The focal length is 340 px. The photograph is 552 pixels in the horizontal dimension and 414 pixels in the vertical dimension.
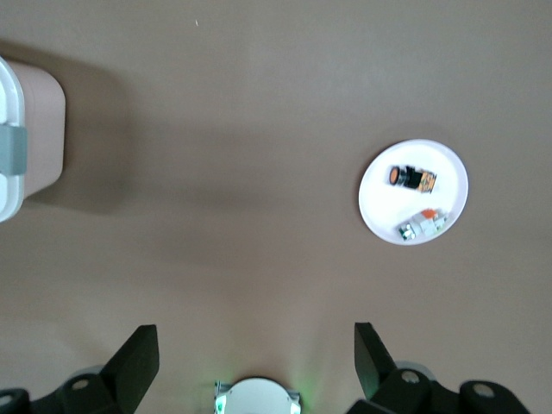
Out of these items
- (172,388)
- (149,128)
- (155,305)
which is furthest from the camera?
(172,388)

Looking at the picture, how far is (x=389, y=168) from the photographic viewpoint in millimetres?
567

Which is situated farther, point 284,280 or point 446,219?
point 284,280

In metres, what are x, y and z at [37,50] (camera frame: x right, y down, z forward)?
(-0.385, -0.252, 0.529)

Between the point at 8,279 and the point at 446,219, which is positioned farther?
the point at 8,279

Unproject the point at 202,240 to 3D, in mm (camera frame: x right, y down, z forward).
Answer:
(-141, 60, 623)

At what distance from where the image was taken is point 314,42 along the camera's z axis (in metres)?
0.514

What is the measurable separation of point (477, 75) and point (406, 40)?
0.127 meters

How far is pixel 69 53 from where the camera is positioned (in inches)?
20.84

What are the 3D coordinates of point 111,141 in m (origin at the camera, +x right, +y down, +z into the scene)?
(-0.287, -0.114, 0.572)

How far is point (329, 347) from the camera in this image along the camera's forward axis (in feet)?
2.268

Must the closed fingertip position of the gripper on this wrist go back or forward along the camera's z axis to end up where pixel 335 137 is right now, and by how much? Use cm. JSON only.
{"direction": "forward", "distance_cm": 39.5}

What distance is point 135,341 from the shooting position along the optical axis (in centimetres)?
13.1

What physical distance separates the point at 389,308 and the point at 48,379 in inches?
30.06

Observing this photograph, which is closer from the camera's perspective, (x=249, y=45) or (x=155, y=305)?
(x=249, y=45)

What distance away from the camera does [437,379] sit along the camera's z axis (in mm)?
708

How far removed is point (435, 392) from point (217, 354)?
2.226 ft

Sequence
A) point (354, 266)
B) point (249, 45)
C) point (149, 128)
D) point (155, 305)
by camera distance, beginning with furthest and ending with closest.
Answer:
point (155, 305) → point (354, 266) → point (149, 128) → point (249, 45)

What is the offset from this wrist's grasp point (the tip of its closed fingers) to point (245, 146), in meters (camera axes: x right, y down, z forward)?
(-0.045, -0.165, 0.404)

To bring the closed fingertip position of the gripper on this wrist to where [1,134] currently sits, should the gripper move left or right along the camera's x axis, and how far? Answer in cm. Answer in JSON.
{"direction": "left", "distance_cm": 33.6}

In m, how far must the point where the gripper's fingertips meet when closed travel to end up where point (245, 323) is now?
0.546

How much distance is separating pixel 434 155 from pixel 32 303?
2.712ft

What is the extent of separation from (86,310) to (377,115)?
677 millimetres

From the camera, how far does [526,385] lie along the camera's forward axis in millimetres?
707

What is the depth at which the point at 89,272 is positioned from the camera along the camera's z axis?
0.653 m

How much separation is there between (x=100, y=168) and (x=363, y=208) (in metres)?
0.469

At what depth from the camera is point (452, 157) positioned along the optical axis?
21.63 inches
